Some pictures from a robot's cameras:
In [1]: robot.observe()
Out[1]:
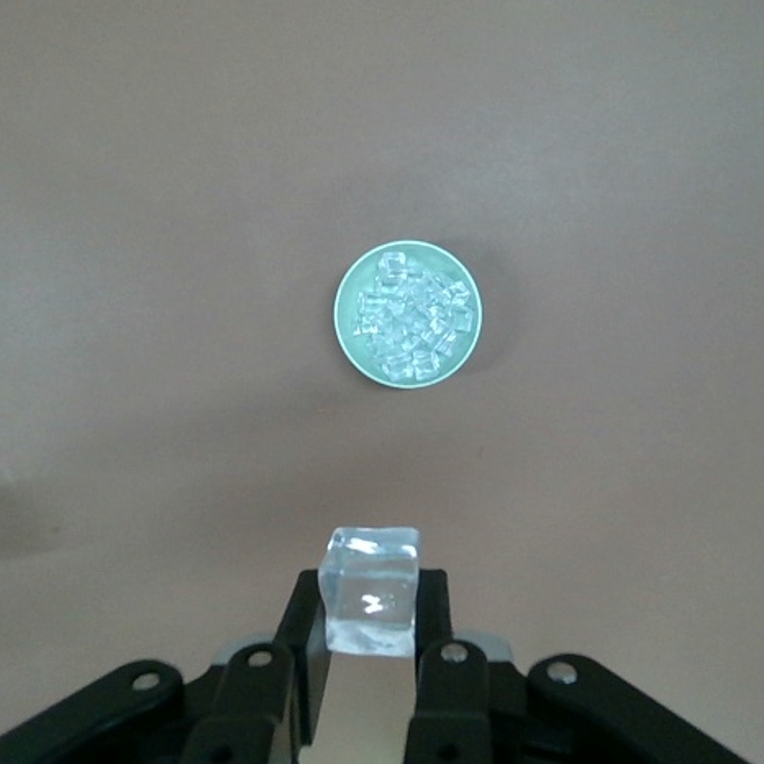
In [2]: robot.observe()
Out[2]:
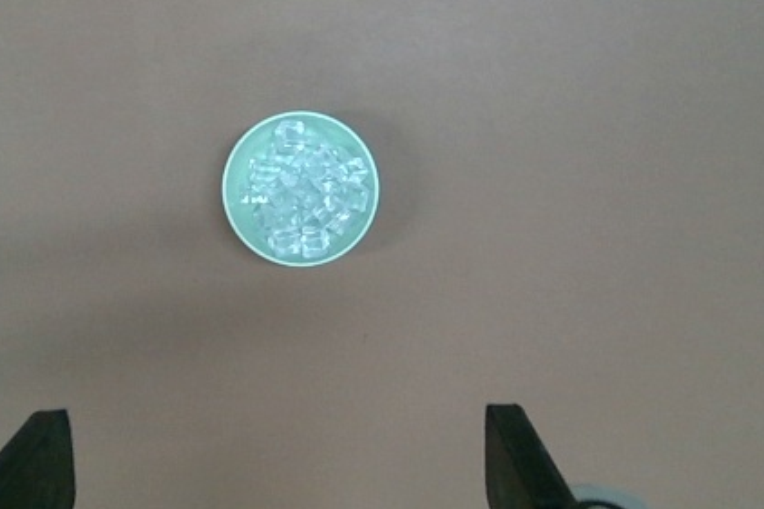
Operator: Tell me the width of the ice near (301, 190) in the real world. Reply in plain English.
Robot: The ice near (301, 190) is roughly 10.7 cm across.
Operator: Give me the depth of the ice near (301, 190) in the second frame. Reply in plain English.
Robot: The ice near (301, 190) in the second frame is at a depth of 61.9 cm.
